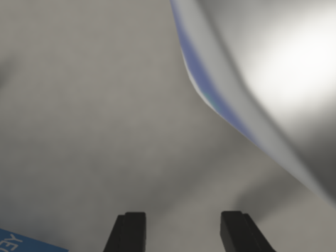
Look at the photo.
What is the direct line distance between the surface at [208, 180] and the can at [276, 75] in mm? The distance is about 125mm.
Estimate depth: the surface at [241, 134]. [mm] 130mm.
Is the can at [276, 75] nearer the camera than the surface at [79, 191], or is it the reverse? Going with the can at [276, 75].
